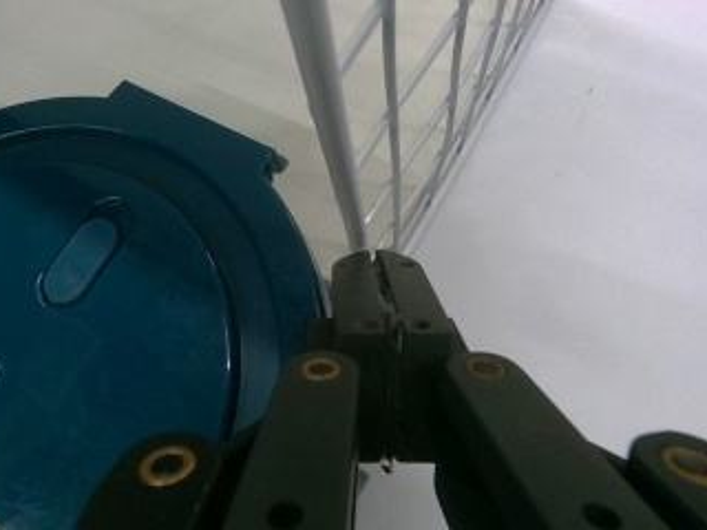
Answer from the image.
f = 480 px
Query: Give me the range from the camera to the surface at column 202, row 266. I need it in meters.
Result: roughly 0.107 m
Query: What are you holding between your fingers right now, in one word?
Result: Nothing
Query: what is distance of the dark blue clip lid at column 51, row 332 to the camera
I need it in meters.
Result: roughly 0.105 m
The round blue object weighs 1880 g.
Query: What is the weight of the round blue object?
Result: 1880 g
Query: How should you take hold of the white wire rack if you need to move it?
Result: Close your fingers gently around one of its bars and move it slowly so it doesn't bend or snag.
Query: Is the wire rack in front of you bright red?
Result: No, the wire rack is white.
